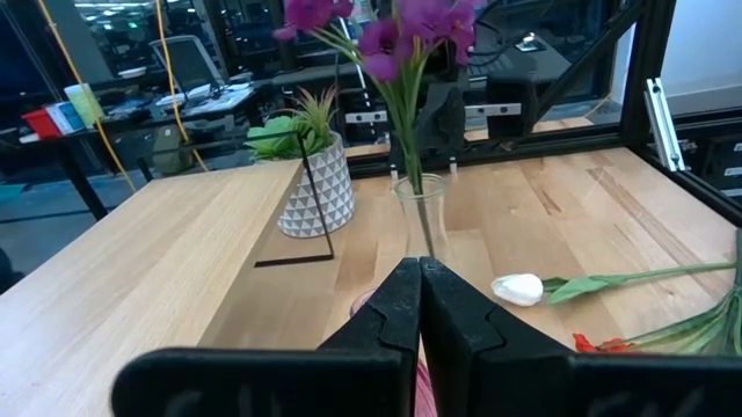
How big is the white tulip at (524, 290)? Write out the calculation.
Real size ≈ 4.7 cm
Opposite edges: (493, 290), (543, 290)
Size in the image = 543 - 493 = 50 px
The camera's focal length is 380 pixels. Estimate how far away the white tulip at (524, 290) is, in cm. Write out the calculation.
Depth = focal length × real size / size in the image = 380 × 4.7 / 50 = 35.7 cm
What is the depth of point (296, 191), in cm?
52.8
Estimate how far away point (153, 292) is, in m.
0.261
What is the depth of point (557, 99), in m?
0.614
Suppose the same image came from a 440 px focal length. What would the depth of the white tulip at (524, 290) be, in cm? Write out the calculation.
Depth = focal length × real size / size in the image = 440 × 4.7 / 50 = 41.4 cm
